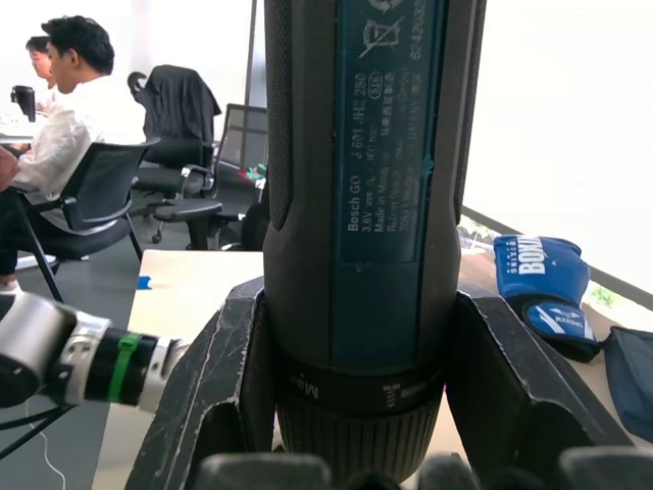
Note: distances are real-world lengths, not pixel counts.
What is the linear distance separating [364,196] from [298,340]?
2.9cm

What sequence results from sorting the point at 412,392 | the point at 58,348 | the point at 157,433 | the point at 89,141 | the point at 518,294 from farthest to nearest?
the point at 89,141
the point at 518,294
the point at 58,348
the point at 412,392
the point at 157,433

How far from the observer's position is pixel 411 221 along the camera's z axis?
63mm

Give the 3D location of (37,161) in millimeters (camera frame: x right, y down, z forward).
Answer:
(-998, -273, 1338)

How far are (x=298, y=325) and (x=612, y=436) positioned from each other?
4.8 centimetres

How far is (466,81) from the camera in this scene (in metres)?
0.061

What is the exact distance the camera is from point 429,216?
0.064 metres

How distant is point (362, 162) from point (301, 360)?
3.7 centimetres

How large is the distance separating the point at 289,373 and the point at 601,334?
74.8cm

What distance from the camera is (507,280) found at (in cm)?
69.2

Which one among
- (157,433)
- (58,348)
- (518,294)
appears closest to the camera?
(157,433)

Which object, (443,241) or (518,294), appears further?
(518,294)

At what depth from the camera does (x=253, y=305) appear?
75mm

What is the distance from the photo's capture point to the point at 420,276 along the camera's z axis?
67mm

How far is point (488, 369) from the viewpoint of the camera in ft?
0.213

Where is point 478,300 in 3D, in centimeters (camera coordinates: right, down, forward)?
(2.7, 1.1, 7.5)

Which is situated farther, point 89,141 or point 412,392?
point 89,141

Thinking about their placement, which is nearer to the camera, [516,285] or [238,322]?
[238,322]

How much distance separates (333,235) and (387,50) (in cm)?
2.8

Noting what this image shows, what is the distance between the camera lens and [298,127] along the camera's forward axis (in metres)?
0.061

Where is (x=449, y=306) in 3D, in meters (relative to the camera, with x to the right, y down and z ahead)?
(0.021, 0.012, 0.074)

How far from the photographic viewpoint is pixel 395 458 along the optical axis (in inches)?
3.17
